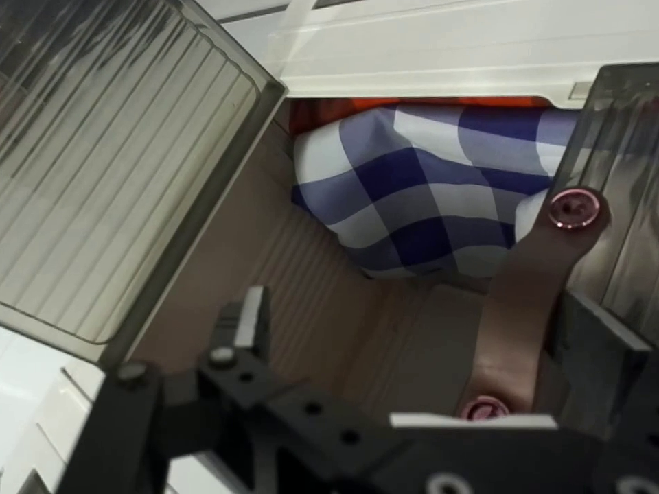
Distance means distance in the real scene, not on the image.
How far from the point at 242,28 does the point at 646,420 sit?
1281 mm

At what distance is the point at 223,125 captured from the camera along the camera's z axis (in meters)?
0.312

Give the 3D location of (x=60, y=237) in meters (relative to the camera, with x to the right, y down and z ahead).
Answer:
(-0.144, -0.005, 0.263)

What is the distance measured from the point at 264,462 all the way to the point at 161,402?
2.4cm

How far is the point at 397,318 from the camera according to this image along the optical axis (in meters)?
0.486

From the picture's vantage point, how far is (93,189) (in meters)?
0.271

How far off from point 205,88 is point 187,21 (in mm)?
38

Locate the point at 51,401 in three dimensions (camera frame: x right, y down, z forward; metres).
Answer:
(-0.160, 0.089, 0.283)

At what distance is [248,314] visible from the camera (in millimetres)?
137

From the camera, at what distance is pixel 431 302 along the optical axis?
471mm

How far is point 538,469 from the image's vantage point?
8.7cm

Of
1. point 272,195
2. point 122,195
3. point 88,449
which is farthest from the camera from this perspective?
point 272,195

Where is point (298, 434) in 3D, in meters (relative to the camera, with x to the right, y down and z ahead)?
(-0.005, 0.032, 0.086)

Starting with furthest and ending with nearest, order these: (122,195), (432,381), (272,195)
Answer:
1. (432,381)
2. (272,195)
3. (122,195)

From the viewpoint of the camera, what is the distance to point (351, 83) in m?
0.281

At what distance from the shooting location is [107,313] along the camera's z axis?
27.9cm

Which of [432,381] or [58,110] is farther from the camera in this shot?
[432,381]

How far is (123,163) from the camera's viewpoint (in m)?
0.280

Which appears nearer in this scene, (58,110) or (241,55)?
(58,110)

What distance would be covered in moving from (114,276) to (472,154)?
215mm

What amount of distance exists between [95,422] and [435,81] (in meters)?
0.209

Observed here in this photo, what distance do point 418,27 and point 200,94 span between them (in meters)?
0.132

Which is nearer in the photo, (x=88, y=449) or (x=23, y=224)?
(x=88, y=449)
